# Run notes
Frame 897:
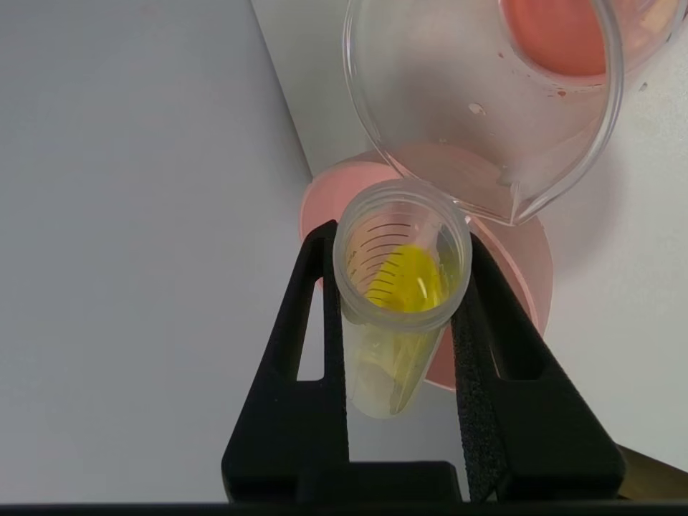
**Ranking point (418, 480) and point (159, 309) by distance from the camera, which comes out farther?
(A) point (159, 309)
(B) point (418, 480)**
(A)

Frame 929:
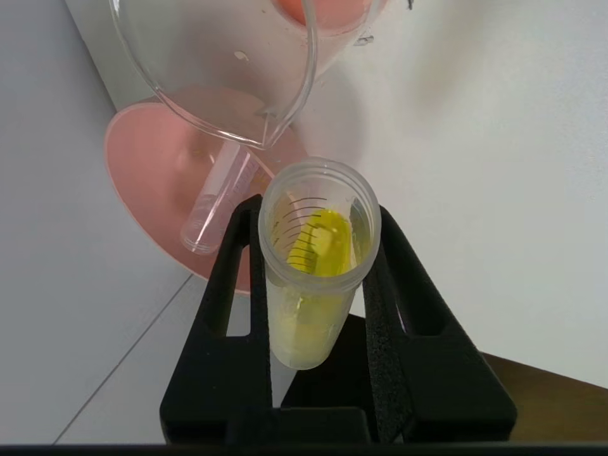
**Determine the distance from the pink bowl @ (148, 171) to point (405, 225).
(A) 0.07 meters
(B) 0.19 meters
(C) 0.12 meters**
(B)

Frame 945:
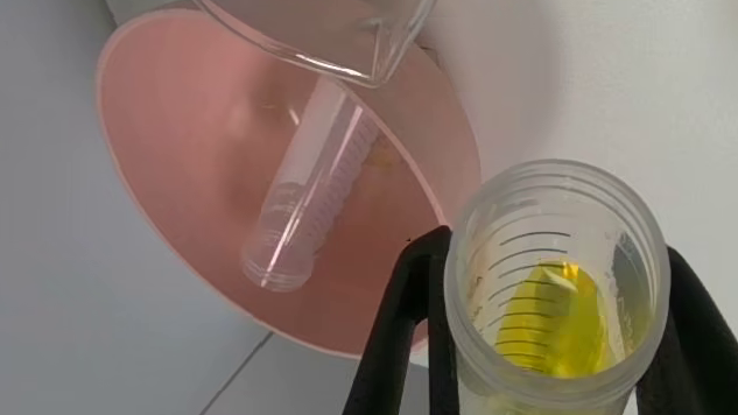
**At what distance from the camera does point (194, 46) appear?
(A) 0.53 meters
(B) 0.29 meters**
(B)

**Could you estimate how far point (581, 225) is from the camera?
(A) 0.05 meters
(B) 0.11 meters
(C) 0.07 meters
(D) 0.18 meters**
(B)

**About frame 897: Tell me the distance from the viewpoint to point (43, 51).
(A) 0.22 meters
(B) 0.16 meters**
(A)

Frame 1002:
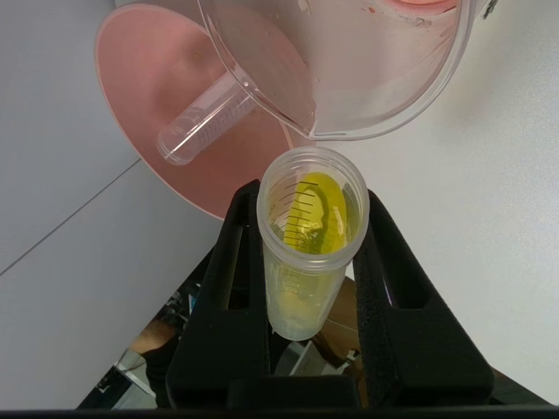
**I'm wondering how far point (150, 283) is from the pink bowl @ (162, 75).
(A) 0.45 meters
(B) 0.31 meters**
(A)

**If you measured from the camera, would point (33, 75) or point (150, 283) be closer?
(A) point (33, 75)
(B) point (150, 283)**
(A)

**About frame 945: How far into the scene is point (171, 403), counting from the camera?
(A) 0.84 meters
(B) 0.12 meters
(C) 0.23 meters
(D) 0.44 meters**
(D)

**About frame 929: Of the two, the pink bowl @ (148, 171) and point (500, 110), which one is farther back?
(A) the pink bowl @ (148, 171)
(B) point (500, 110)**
(A)

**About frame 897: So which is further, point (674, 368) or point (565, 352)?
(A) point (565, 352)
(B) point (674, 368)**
(A)

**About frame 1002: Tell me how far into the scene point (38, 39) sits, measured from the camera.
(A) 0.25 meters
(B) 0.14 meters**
(A)

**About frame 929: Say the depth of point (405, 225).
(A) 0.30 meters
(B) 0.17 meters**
(A)

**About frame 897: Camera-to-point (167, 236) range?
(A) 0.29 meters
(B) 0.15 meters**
(A)

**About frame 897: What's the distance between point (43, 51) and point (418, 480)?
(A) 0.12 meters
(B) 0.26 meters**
(B)

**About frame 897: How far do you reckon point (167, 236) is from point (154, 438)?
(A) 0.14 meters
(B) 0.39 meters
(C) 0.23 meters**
(A)

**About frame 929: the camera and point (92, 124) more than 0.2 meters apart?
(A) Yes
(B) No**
(A)

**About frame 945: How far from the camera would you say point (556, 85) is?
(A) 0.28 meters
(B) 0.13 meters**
(A)

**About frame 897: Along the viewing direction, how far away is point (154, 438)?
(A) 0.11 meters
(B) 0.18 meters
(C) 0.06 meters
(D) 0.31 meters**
(D)

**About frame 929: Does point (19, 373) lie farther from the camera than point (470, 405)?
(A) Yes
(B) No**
(A)

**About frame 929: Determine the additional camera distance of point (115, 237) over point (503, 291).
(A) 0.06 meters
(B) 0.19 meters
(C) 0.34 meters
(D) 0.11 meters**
(A)

